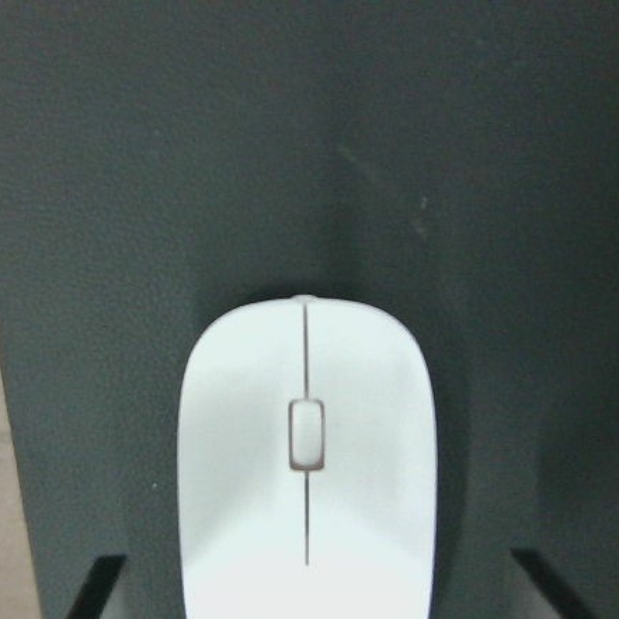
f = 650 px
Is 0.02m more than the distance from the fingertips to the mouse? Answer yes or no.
No.
